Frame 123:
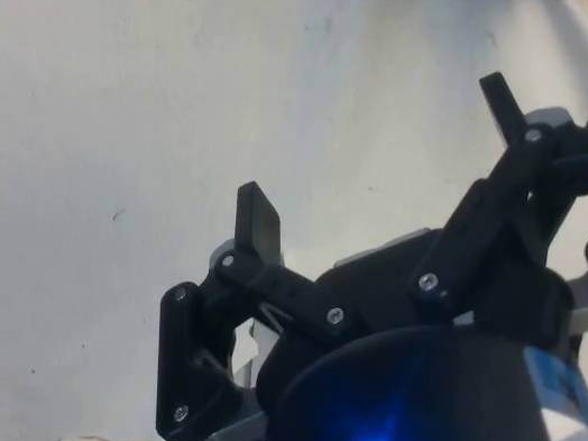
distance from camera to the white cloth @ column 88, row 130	55.5 centimetres
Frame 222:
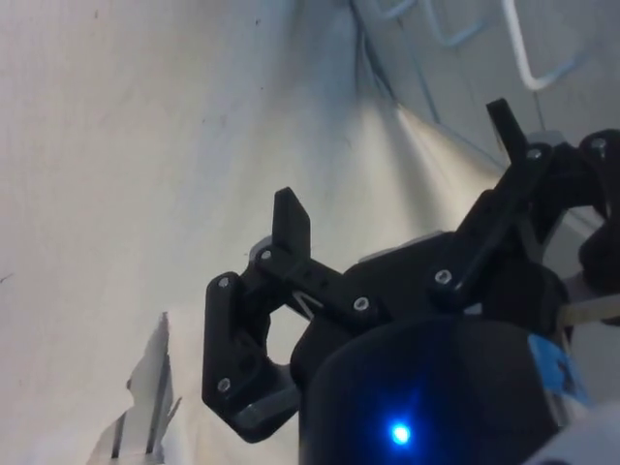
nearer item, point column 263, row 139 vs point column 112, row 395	Point column 263, row 139
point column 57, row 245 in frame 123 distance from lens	61.6 centimetres
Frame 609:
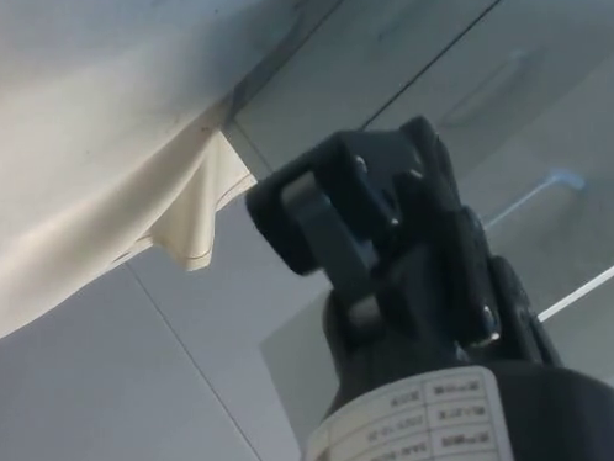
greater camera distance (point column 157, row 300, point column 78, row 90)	Point column 157, row 300
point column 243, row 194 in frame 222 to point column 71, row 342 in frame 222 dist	23.1 centimetres
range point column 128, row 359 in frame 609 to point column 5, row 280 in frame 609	74.8 centimetres
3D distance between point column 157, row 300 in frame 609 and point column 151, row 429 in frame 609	23.2 centimetres
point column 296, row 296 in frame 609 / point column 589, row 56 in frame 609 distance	97.8 centimetres
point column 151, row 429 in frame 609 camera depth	130.6 centimetres
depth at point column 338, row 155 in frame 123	58.5 centimetres
